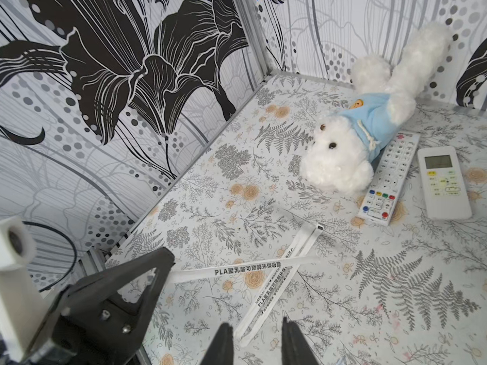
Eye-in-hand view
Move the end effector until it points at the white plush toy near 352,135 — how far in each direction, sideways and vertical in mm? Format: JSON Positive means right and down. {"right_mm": 155, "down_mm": -14}
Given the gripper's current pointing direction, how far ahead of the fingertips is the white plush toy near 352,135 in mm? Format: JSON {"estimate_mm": 328}
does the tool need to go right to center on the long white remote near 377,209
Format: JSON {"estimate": true}
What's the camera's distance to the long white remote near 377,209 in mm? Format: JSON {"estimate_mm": 387}
